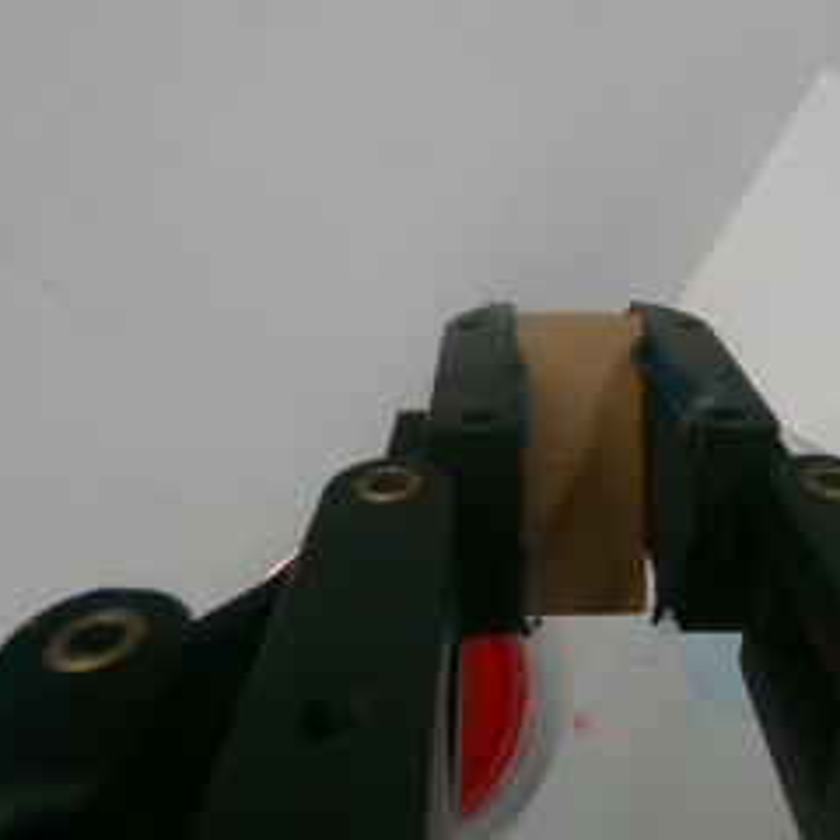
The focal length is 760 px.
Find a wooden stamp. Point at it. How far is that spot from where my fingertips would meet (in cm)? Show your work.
Where the fingertips would meet: pixel (566, 387), depth: about 10.8 cm
Wooden stamp: pixel (582, 460), depth: about 10.2 cm
Forward = object depth - fingertip depth = 10.2 - 10.8 = -0.6 cm
Right of the fingertips: about 0.2 cm
Down from the fingertips: about 1.0 cm
Distance = sqrt(forward^2 + right^2 + down^2) = sqrt((-0.6)^2 + 0.2^2 + 1.0^2) = 1.2 cm
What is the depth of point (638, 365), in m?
0.101
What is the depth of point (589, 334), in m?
0.102
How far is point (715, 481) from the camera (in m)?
0.084
